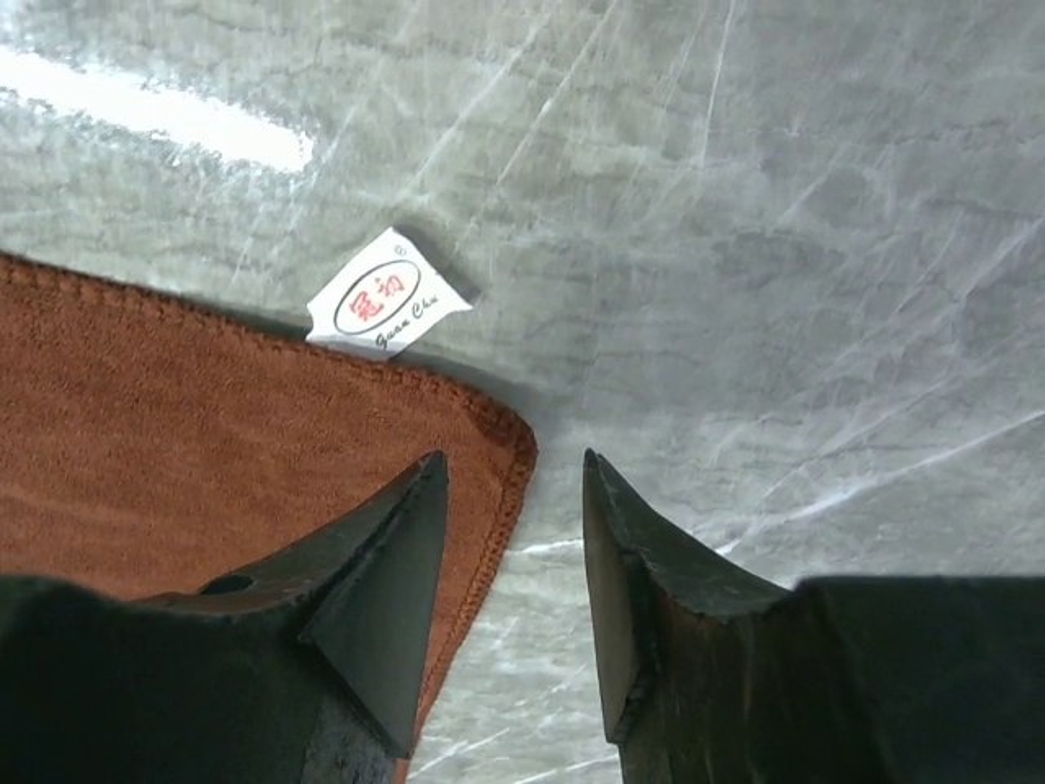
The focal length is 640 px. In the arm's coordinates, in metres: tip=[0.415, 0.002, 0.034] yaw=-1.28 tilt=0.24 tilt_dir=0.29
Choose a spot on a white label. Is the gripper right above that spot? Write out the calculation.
White label: pixel (386, 298)
Where the gripper would land: (515, 412)
Offset right in the image ~ -0.029 m
Offset up in the image ~ 0.034 m
Image right, in the arm's axes = (cos(yaw), sin(yaw)) = (cos(-1.28), sin(-1.28)) = (0.287, -0.958)
Image up, in the arm's axes = (-sin(yaw), cos(yaw)) = (0.958, 0.287)
Move = offset right * image right + offset up * image up = -0.029 * (0.287, -0.958) + 0.034 * (0.958, 0.287) = (0.024, 0.038) m
Goal = tip + move = (0.415, 0.002) + (0.024, 0.038) = (0.439, 0.040) m
Length of the move = sqrt(0.024**2 + 0.038**2) = 0.045 m
Lined up (within 0.02 m)? 0.045 >= 0.02, so no
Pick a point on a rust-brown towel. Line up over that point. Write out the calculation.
Rust-brown towel: pixel (180, 441)
Where the gripper would land: (515, 412)
Offset right in the image ~ -0.092 m
Offset up in the image ~ -0.010 m
Image right, in the arm's axes = (cos(yaw), sin(yaw)) = (cos(-1.28), sin(-1.28)) = (0.287, -0.958)
Image up, in the arm's axes = (-sin(yaw), cos(yaw)) = (0.958, 0.287)
Move = offset right * image right + offset up * image up = -0.092 * (0.287, -0.958) + (-0.010) * (0.958, 0.287) = (-0.036, 0.085) m
Goal = tip + move = (0.415, 0.002) + (-0.036, 0.085) = (0.379, 0.087) m
Length of the move = sqrt((-0.036)**2 + 0.085**2) = 0.092 m
Lined up to begin with (within 0.02 m)? 0.092 >= 0.02, so no
